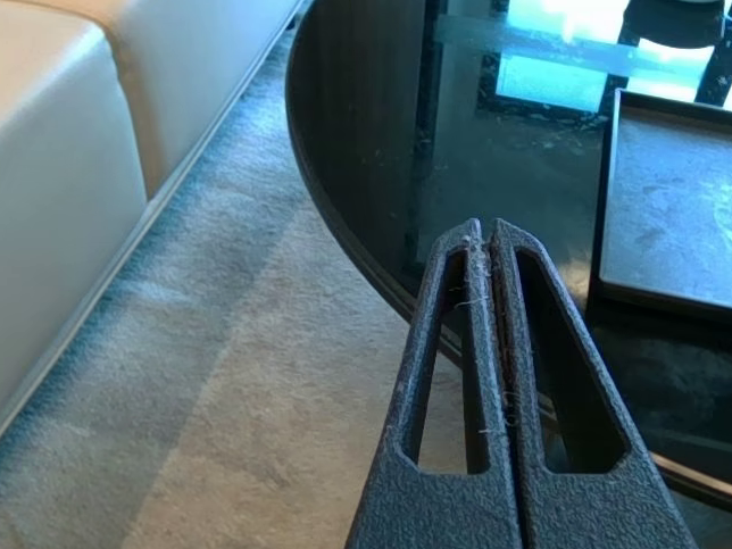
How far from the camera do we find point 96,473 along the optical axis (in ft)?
2.91

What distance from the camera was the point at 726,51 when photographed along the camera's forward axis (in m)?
0.73

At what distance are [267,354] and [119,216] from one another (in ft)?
0.84

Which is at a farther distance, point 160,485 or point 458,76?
point 160,485

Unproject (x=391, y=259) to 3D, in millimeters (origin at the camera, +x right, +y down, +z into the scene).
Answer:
(19, -10, 515)

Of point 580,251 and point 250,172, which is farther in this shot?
point 250,172

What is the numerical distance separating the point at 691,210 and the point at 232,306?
687 millimetres

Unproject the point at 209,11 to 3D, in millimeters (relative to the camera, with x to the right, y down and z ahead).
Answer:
(-213, -362, 1043)

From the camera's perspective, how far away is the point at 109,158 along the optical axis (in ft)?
2.86

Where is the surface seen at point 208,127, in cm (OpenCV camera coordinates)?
(-23.1, -21.7, 112.2)

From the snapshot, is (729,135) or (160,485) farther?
(160,485)

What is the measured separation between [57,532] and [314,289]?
0.45m

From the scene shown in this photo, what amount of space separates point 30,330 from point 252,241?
0.43m

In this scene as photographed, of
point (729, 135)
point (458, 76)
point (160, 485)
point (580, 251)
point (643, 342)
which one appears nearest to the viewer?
point (643, 342)

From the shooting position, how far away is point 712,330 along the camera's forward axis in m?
0.47

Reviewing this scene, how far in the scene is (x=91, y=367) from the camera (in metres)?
1.00

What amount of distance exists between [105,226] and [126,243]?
76mm

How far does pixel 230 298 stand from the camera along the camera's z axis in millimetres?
1079

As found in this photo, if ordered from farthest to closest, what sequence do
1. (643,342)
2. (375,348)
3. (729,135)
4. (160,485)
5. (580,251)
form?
(375,348)
(160,485)
(729,135)
(580,251)
(643,342)

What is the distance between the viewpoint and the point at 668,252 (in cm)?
51.6

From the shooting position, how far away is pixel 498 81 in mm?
676

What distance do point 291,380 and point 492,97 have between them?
48.6 cm

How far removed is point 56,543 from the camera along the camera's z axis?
82.5 centimetres
